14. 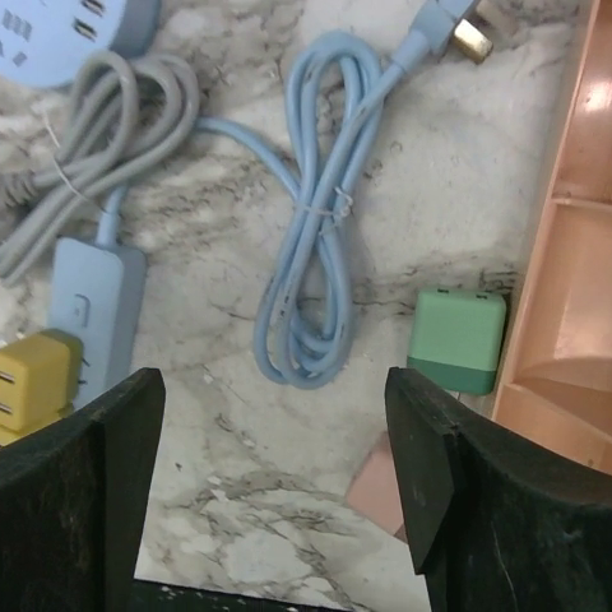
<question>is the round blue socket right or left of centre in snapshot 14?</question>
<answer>Left</answer>
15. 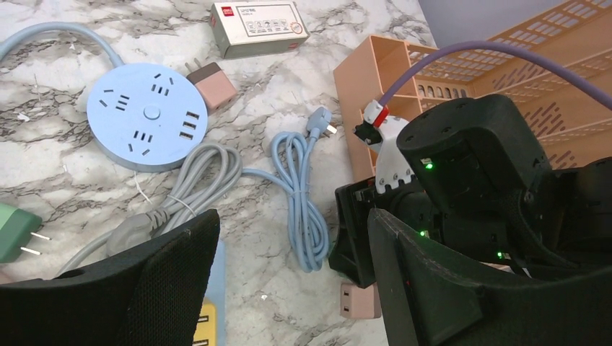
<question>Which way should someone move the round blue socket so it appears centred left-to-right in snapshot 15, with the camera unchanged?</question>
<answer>Right</answer>
